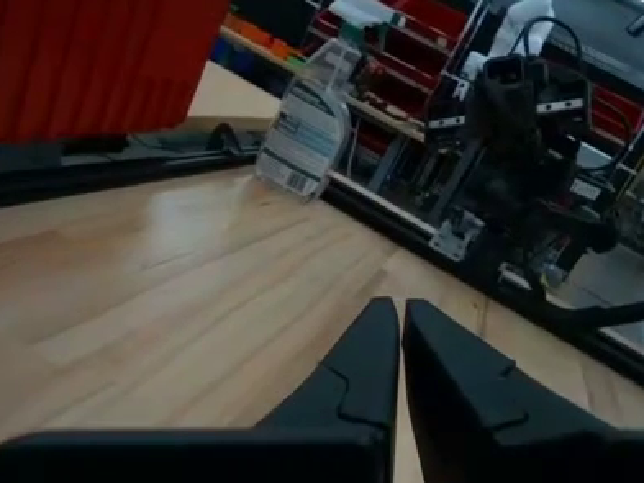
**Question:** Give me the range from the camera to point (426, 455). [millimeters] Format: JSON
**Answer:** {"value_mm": 87}

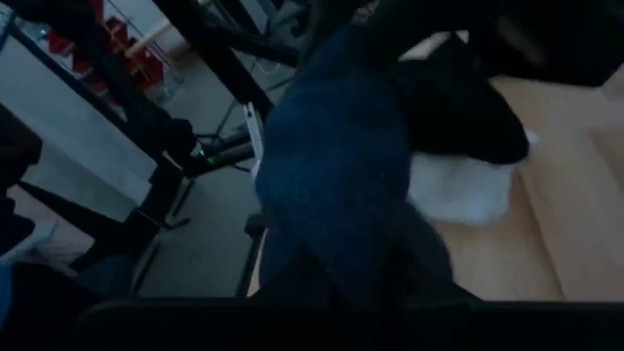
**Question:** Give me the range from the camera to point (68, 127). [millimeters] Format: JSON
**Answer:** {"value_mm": 1915}

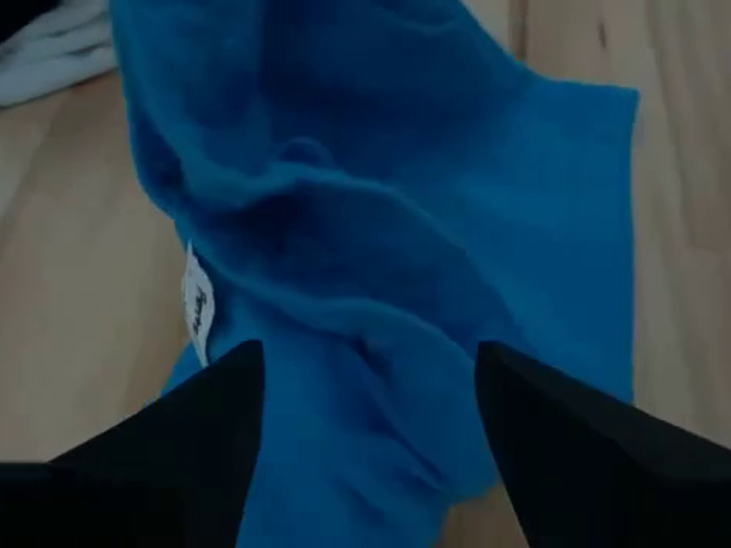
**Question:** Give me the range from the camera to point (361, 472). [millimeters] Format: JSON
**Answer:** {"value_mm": 164}

